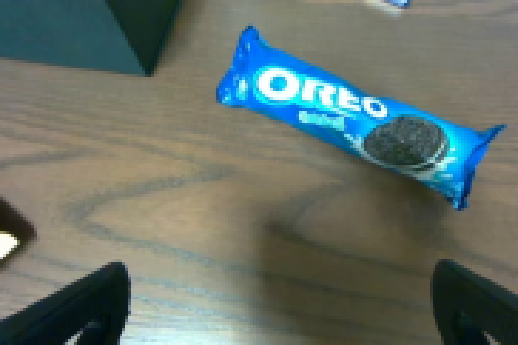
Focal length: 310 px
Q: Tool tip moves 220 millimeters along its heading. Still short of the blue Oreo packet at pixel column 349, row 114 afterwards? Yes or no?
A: No
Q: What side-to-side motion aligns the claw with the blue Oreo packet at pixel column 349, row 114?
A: 45 millimeters to the right
